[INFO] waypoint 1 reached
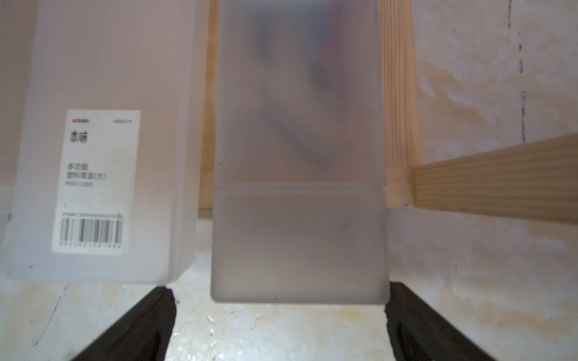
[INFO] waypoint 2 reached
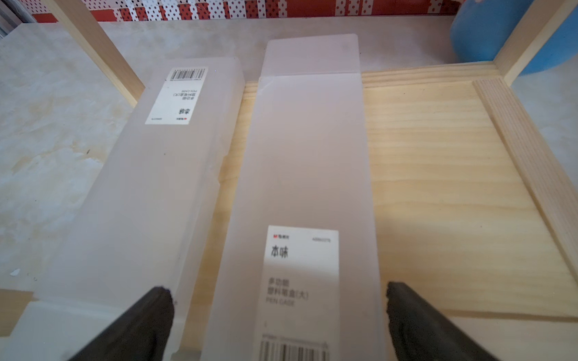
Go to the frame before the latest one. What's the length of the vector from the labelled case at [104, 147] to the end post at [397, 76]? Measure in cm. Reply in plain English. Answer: The distance is about 15.5 cm.
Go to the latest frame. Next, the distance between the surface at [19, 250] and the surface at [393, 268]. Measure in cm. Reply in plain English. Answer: Best guess: 27.6 cm.
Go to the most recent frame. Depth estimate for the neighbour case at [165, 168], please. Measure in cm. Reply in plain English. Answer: It's roughly 14.1 cm from the lens.
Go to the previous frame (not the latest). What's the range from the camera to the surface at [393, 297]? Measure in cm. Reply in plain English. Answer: That's 9.5 cm.
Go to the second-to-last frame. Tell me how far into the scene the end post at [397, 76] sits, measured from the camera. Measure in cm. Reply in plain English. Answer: Maybe 13.6 cm.
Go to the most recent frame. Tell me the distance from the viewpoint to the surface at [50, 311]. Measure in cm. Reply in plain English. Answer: Around 10.4 cm.
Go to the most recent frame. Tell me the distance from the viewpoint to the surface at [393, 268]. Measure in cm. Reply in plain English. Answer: Approximately 13.1 cm.
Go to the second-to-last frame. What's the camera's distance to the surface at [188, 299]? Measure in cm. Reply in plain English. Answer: Depth: 14.2 cm.
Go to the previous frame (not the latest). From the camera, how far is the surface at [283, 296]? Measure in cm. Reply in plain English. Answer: Roughly 9.5 cm.
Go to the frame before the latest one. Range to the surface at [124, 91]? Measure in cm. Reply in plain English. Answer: Roughly 10.0 cm from the viewpoint.
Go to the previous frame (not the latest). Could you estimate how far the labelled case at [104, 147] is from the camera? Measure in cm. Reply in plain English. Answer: Approximately 9.7 cm.
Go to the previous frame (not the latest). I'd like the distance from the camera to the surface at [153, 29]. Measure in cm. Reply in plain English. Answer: 10.5 cm.
